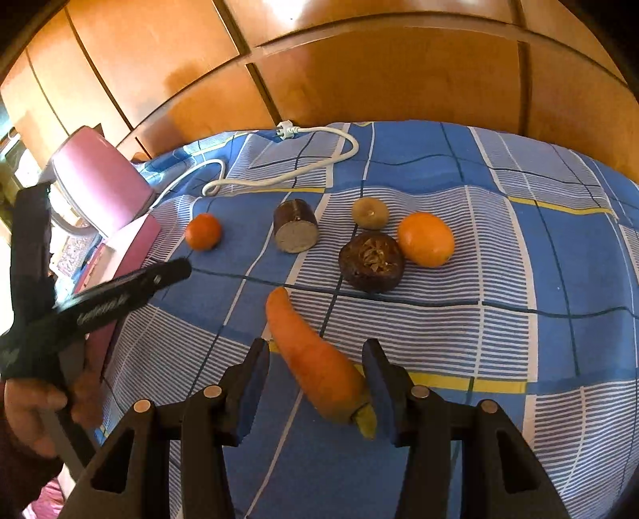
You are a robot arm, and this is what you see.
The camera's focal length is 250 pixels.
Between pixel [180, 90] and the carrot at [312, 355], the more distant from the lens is pixel [180, 90].
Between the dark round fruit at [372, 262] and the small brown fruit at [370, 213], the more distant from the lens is the small brown fruit.
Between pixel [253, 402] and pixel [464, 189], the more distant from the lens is pixel [464, 189].
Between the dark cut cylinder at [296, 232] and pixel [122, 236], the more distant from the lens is pixel [122, 236].
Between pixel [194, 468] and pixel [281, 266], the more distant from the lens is pixel [281, 266].
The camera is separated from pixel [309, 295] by 6.6 in.
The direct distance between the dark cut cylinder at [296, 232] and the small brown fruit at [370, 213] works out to 2.2 in.
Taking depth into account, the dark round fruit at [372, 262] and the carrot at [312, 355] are 2.5 in apart.
